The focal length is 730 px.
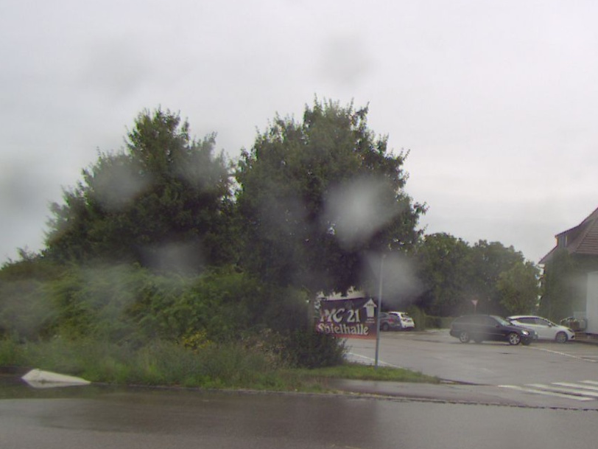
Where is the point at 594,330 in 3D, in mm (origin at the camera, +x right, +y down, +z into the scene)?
(17467, 5942, 41034)

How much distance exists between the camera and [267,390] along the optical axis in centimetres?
1292

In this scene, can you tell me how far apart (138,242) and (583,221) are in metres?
48.5

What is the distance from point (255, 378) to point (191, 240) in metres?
8.48

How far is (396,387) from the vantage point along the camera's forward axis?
12.6 metres

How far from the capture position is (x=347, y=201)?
1621 cm

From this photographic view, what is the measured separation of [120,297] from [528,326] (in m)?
22.2

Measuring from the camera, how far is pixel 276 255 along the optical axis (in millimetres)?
17142

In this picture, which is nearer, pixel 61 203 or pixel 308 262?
pixel 308 262

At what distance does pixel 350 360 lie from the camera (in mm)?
17039

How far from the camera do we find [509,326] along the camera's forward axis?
34.5 meters

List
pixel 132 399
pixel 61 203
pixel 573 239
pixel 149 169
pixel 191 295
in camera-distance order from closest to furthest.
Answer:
1. pixel 132 399
2. pixel 191 295
3. pixel 149 169
4. pixel 61 203
5. pixel 573 239

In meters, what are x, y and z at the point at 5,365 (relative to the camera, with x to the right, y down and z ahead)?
(-5.43, 2.54, 13.94)

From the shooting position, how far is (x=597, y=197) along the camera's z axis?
65.4 metres

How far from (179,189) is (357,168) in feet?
18.4

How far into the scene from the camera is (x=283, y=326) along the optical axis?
17.7 m

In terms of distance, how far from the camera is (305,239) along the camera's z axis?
17144 millimetres

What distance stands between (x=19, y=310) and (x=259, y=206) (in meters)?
8.47

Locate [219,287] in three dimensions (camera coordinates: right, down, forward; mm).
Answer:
(-2074, 1612, 19499)

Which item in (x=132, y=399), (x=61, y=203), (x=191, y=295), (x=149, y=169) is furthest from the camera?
(x=61, y=203)

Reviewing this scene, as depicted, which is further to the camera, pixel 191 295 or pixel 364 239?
pixel 191 295

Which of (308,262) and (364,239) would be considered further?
(308,262)

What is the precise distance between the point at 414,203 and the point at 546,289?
35.7 metres
